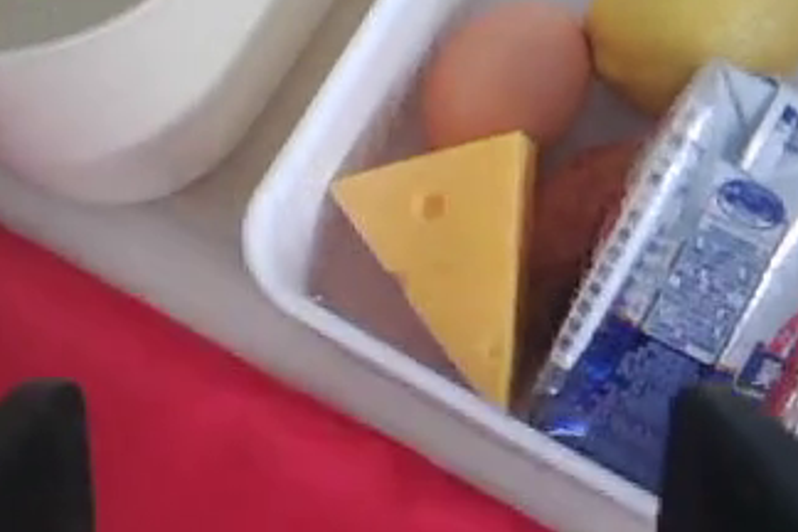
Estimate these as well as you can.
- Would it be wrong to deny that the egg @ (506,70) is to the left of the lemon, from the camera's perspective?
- yes
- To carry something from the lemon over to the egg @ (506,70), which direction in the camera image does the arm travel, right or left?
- left
